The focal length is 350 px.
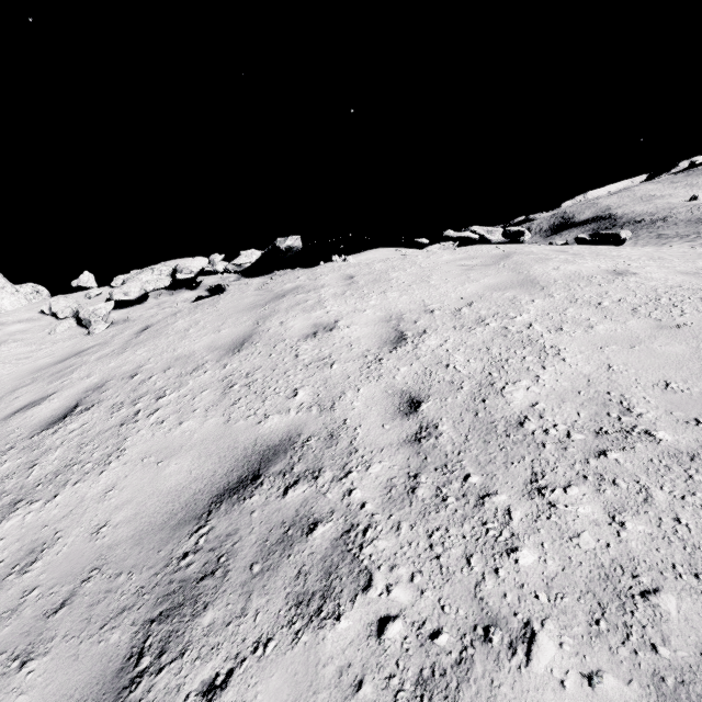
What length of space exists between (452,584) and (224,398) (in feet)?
9.24

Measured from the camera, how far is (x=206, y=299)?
765cm

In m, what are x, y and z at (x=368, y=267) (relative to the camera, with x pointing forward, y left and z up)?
(7.30, -0.35, 1.74)

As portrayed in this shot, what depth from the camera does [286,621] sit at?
1.54m

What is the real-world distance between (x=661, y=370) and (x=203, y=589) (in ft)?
11.1

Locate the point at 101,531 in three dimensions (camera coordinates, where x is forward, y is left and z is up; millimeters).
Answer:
(2463, 1751, -1266)

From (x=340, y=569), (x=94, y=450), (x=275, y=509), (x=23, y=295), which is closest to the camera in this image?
(x=340, y=569)

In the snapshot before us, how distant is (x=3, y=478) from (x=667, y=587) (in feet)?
16.2

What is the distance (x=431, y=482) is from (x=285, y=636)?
1.09 metres

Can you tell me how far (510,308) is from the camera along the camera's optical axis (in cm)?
428

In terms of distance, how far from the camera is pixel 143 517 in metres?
2.49

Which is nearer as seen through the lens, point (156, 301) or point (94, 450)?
point (94, 450)

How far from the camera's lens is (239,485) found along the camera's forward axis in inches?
99.7

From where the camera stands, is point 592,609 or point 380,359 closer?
point 592,609

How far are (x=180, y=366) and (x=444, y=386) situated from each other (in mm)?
3472

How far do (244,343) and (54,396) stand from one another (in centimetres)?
271

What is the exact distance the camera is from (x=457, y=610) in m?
1.41

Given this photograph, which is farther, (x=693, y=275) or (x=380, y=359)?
(x=693, y=275)

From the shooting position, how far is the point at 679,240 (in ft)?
193

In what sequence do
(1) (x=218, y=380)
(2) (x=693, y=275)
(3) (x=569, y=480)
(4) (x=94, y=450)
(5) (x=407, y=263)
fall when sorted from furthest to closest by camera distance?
(5) (x=407, y=263) → (2) (x=693, y=275) → (1) (x=218, y=380) → (4) (x=94, y=450) → (3) (x=569, y=480)

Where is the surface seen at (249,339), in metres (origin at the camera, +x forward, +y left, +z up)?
(4.92, 1.42, 0.16)

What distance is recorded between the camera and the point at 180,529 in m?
2.30

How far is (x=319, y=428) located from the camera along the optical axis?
2916 millimetres
